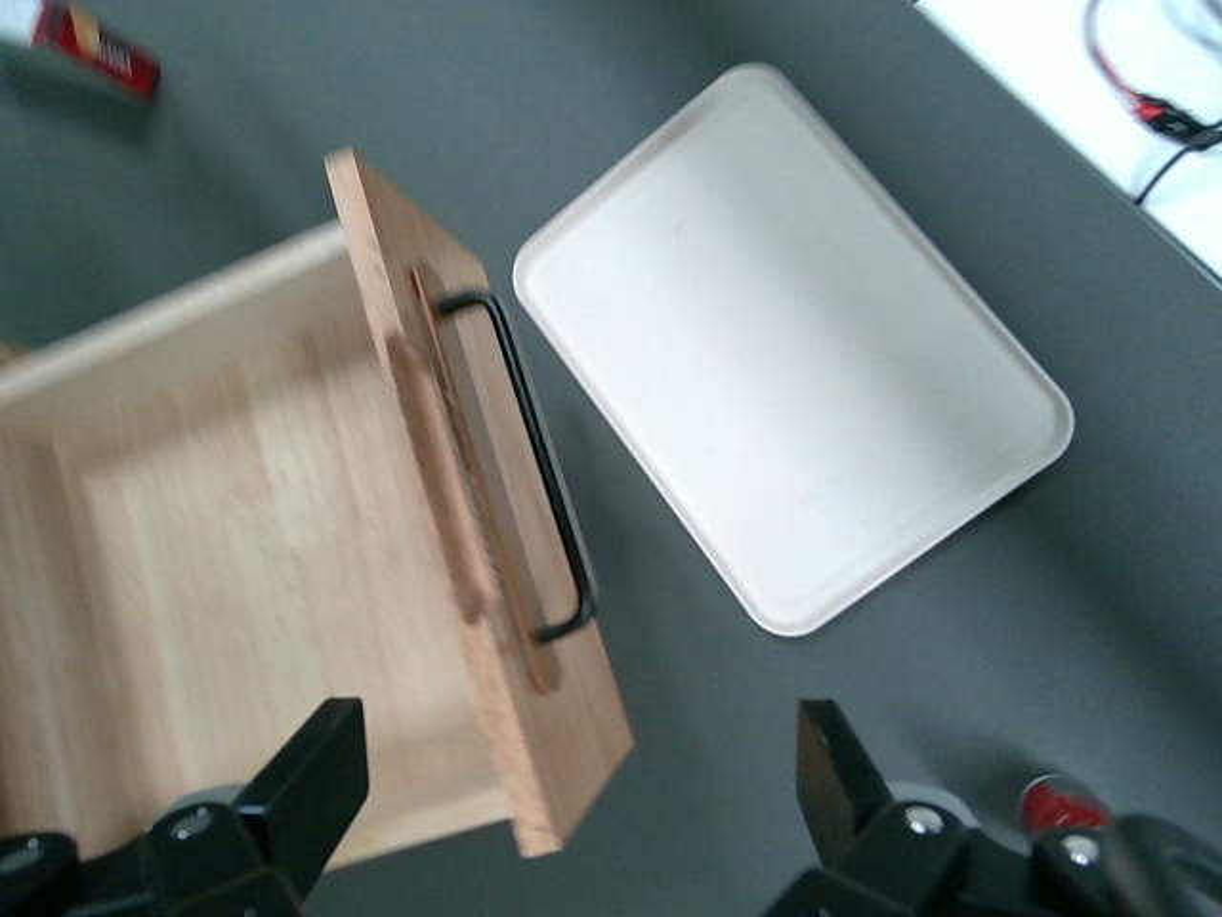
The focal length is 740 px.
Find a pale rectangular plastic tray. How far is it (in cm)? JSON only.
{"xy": [821, 396], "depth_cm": 55.7}
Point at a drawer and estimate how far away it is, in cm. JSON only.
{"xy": [277, 497], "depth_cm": 42.2}
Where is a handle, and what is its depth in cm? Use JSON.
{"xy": [464, 300], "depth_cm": 34.3}
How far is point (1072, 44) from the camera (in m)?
0.537
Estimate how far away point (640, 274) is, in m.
0.597
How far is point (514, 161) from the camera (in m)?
0.632
